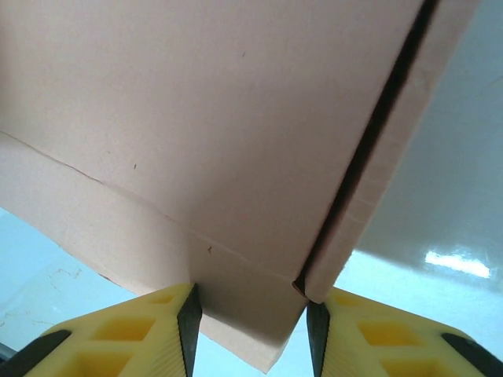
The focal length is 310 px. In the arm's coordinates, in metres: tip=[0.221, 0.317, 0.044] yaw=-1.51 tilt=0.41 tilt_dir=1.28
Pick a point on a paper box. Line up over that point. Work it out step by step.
Paper box: at (204, 118)
Spot straight below the gripper: (254, 298)
Gap right in the picture: about -0.011 m
Gap up in the picture: about 0.055 m
Picture right, in the arm's axes = (cos(yaw), sin(yaw)) = (cos(-1.51), sin(-1.51)) = (0.061, -0.998)
Picture up, in the arm's axes = (-sin(yaw), cos(yaw)) = (0.998, 0.061)
Move = gap right * picture right + gap up * picture up = -0.011 * (0.061, -0.998) + 0.055 * (0.998, 0.061) = (0.054, 0.014) m
New position = tip + move = (0.221, 0.317) + (0.054, 0.014) = (0.275, 0.331) m
Length of the move = sqrt(0.054^2 + 0.014^2) = 0.056 m
Lined up before moving (within 0.02 m)? 0.056 >= 0.02, so no
